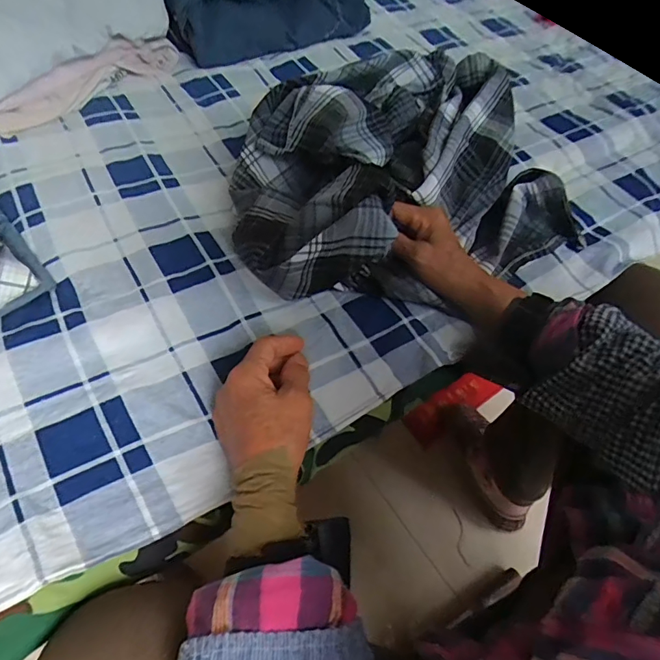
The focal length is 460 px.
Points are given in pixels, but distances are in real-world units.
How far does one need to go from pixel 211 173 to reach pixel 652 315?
57.9 centimetres

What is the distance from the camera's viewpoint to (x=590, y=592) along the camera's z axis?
296mm

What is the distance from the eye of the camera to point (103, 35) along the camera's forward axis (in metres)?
0.636

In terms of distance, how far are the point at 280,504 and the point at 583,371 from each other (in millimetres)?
290

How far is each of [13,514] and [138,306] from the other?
0.638ft

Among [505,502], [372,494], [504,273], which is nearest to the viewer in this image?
[504,273]

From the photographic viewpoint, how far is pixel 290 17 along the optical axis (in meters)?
0.783

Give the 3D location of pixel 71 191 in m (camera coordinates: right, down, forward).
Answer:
(-0.293, -0.156, 0.523)

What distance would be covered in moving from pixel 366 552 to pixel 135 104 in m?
0.794

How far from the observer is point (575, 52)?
2.563 ft

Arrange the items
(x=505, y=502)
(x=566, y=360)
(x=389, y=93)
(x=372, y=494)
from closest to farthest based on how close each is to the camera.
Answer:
(x=566, y=360) → (x=389, y=93) → (x=505, y=502) → (x=372, y=494)

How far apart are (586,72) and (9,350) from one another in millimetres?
910

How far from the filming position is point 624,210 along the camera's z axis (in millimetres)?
592

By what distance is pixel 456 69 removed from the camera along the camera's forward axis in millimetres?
661

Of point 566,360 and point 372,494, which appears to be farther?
point 372,494

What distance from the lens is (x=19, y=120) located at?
1.915 ft

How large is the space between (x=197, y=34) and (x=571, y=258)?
647mm

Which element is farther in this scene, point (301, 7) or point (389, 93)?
point (301, 7)

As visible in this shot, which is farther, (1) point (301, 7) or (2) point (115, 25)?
(1) point (301, 7)

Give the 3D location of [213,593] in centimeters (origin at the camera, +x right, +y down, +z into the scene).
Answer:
(-6.8, 15.5, 27.1)

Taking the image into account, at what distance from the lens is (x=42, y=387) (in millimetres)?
388

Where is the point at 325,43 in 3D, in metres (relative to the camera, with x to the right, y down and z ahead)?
(-0.009, -0.518, 0.836)

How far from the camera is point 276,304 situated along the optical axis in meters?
0.462
